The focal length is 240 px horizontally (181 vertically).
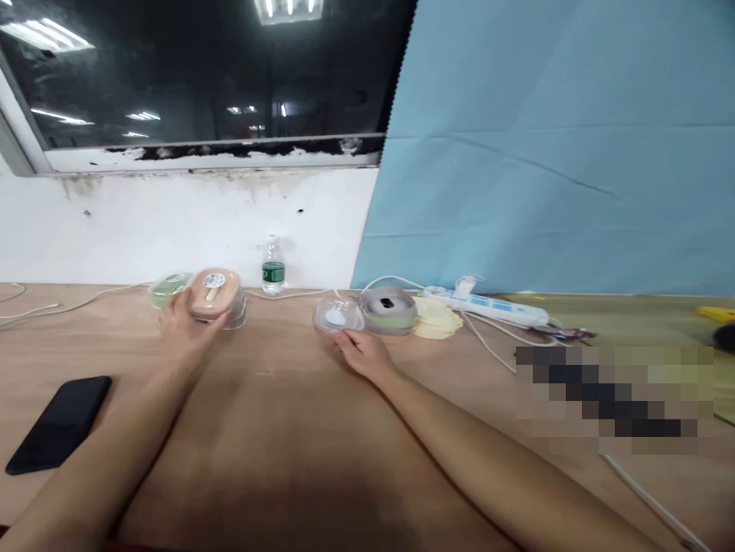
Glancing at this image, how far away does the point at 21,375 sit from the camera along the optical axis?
0.226 m

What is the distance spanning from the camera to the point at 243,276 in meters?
0.633

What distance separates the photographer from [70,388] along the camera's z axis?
0.243 metres

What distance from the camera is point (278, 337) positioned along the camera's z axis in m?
0.501

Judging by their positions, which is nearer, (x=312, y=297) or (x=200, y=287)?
(x=200, y=287)

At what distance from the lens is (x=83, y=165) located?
1.254ft

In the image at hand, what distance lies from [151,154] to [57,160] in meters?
0.269

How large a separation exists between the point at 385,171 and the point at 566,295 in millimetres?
697

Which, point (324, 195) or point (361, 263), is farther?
point (361, 263)

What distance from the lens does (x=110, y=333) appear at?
14.61 inches

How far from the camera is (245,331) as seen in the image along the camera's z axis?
49.1cm

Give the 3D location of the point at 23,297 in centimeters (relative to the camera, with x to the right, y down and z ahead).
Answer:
(-100.8, 8.8, 39.4)

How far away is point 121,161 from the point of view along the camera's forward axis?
40.8cm

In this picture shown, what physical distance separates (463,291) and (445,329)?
196mm

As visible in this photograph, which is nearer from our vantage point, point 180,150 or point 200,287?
point 200,287

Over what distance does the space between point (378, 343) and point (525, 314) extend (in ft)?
1.456

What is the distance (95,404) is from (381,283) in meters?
0.730

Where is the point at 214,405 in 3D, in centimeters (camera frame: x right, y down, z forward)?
(-22.1, 27.0, 31.8)

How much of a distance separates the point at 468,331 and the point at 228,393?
0.524 metres

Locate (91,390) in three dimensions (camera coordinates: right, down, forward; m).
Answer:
(-0.421, 0.253, 0.252)

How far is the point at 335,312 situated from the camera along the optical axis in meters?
0.564
